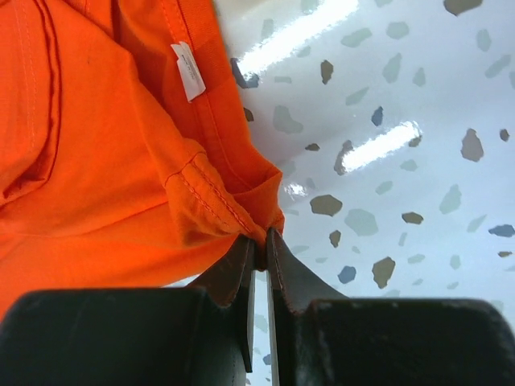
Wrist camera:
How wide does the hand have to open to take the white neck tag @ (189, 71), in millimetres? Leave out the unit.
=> 11
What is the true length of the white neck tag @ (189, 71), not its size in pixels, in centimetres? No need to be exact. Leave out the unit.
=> 3
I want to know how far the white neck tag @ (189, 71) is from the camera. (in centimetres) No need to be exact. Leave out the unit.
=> 18
